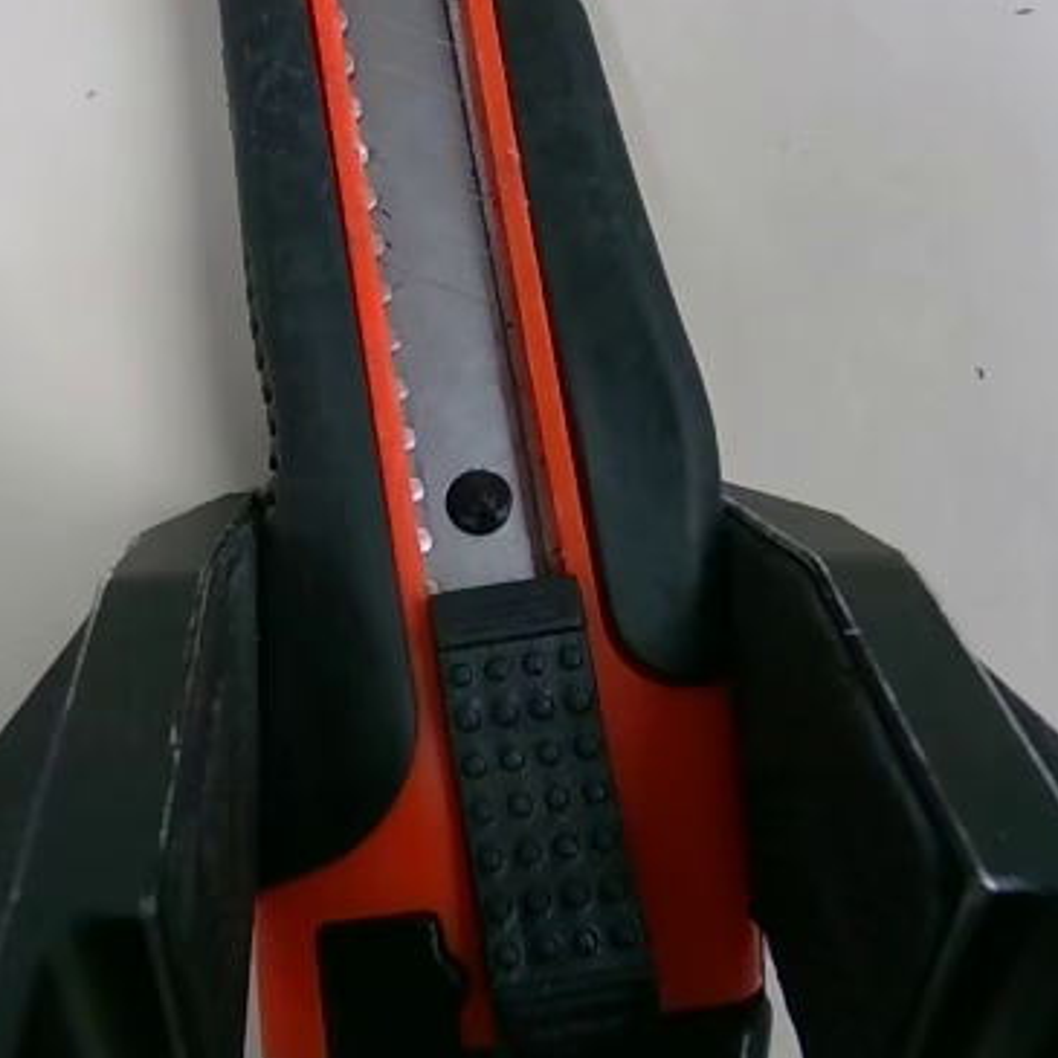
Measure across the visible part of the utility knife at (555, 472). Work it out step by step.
Actual span ≈ 3.2 cm
Endpoints: (273, 485), (716, 465)
Span in pixels = sqrt((716 - 273)^2 + (485 - 465)^2) = 443 px
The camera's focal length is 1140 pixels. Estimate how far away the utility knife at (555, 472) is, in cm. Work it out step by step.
Depth = focal length * actual span / span in pixels = 1140 * 3.2 / 443 = 8.2 cm
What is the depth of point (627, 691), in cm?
8.1
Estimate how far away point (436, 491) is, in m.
0.085
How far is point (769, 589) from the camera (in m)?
0.074
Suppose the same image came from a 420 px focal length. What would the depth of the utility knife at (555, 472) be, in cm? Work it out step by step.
Depth = focal length * actual span / span in pixels = 420 * 3.2 / 443 = 3.0 cm
